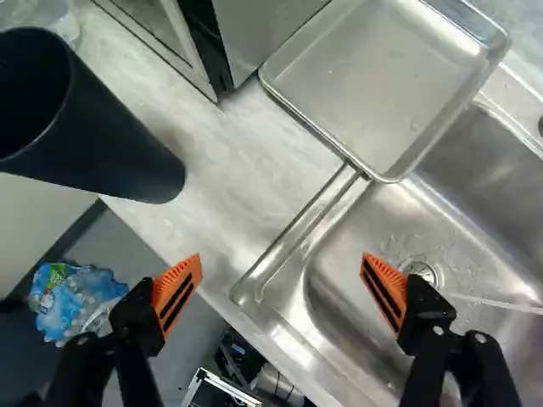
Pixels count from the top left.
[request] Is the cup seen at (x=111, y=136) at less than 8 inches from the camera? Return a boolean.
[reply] true
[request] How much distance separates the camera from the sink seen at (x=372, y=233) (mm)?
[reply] 478 millimeters
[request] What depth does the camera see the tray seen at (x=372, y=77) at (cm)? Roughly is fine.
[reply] 29 centimeters
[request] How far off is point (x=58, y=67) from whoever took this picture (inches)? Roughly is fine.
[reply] 5 inches
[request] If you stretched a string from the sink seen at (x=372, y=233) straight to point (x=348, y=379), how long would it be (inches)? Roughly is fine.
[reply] 12 inches
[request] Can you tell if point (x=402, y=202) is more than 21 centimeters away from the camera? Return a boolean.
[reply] true
